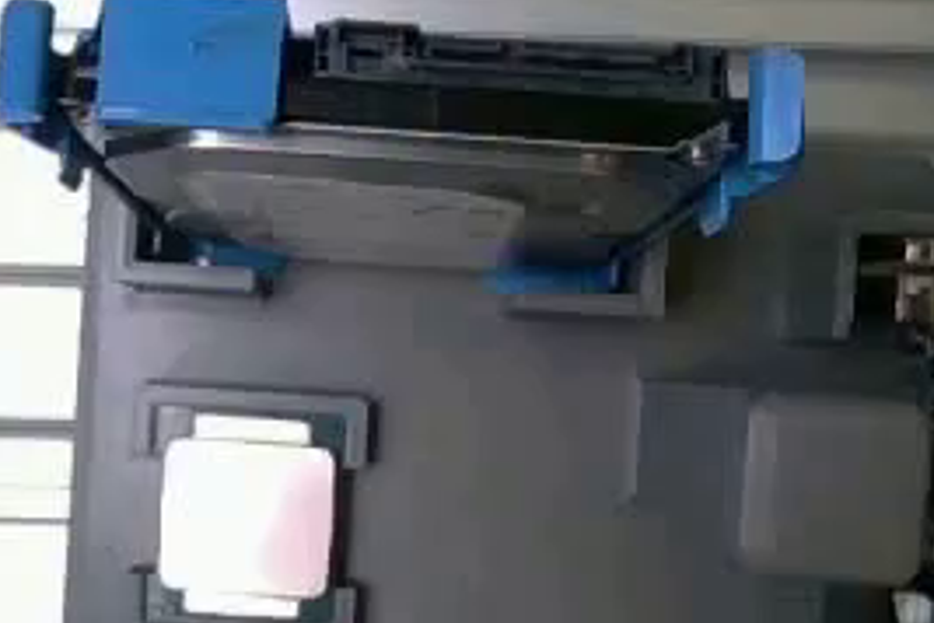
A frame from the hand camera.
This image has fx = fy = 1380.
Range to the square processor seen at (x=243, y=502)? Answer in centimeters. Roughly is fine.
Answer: Approximately 34 centimeters
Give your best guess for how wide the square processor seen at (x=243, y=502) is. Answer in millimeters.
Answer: Approximately 42 millimeters
